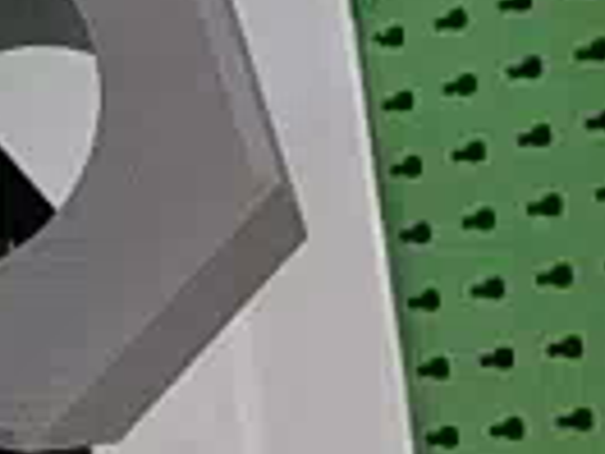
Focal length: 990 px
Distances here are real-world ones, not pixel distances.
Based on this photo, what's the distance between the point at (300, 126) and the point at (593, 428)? 0.295 m or so.
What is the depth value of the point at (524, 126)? I'd estimate 0.725 m.
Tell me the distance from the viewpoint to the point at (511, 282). Maybe 0.712 m.
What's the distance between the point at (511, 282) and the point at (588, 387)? roughly 0.096 m
